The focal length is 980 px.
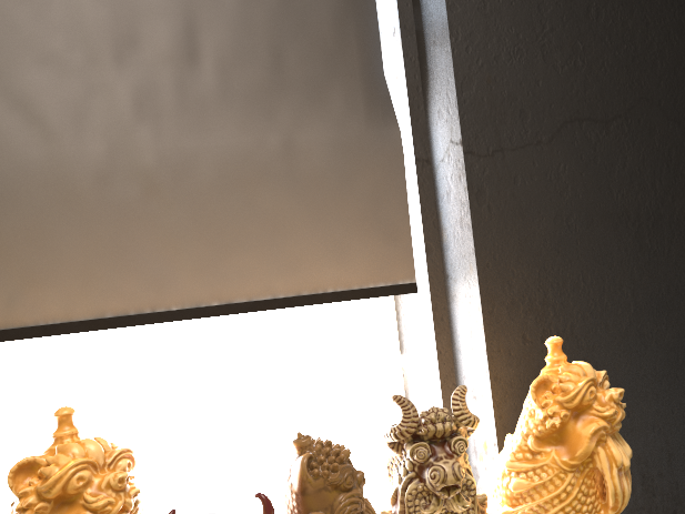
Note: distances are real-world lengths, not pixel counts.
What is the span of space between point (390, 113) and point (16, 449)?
4.51 feet

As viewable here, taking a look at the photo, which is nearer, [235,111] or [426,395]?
[235,111]

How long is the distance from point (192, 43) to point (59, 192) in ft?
1.74

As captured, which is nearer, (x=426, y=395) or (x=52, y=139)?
(x=52, y=139)

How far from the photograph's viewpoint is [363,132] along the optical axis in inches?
108

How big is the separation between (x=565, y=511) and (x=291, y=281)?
95cm

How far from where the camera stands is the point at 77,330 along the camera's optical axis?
2485 mm

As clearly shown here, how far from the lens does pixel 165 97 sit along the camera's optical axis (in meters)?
2.59

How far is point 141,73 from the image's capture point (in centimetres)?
257

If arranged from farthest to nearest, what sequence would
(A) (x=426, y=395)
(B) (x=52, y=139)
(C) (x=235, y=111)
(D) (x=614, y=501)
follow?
(A) (x=426, y=395) > (C) (x=235, y=111) > (B) (x=52, y=139) > (D) (x=614, y=501)

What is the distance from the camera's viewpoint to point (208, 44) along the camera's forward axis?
2.63m

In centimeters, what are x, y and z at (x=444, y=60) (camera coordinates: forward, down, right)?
(266, -54, 28)

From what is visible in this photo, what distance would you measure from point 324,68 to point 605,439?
1264mm

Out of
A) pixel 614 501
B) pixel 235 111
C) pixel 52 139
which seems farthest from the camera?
pixel 235 111

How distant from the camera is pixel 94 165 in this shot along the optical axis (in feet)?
8.24

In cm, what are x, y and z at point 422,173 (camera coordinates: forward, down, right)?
(281, -24, 23)

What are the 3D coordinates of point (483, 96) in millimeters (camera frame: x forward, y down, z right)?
(2642, -438, 383)

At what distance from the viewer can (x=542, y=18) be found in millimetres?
2717

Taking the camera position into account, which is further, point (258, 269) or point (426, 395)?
point (426, 395)

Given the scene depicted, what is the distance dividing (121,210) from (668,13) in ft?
5.51

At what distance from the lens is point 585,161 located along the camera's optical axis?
273cm

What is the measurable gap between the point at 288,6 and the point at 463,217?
2.51ft

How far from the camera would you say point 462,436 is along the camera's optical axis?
210 cm
